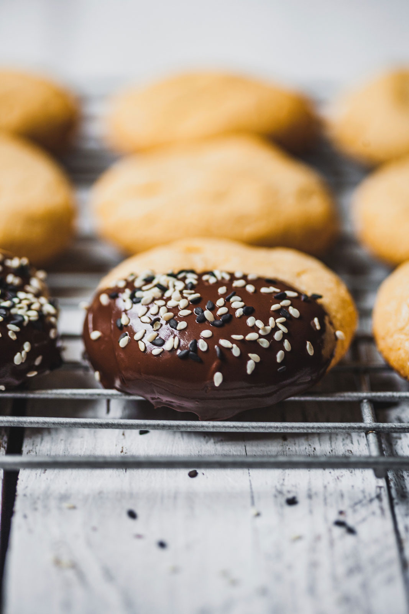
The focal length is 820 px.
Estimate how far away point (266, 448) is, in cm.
17.2
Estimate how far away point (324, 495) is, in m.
0.163
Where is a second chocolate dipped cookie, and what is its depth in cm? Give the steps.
Pixel: (217, 328)
Endpoints: (83, 334), (353, 319)
Apparent size = √((353 - 83)² + (334 - 319)²) = 270 px
Physical size ≈ 5.6 cm
Depth = focal length · physical size / apparent size = 820 · 5.6 / 270 = 17.0 cm
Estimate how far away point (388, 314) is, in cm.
17.8
